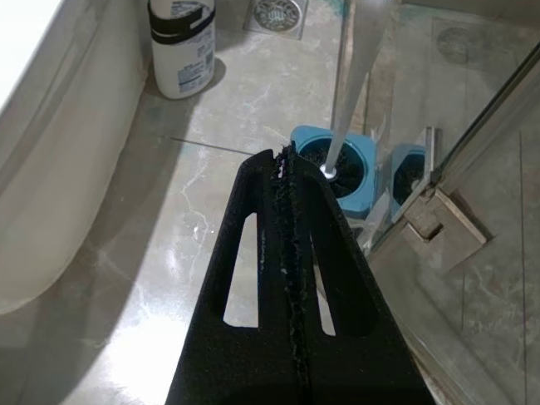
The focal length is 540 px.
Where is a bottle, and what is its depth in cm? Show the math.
Position in the image: (179, 21)
Opposite edges: (147, 18), (215, 11)
Size in the image = √((215 − 147)² + (18 − 11)²) = 68 px
True size ≈ 8.6 cm
Distance from the camera = focal length × true size ÷ size in the image = 540 × 8.6 ÷ 68 = 68.3 cm
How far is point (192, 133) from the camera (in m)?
0.781
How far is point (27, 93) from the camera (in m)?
0.372
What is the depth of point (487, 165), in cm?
35.0
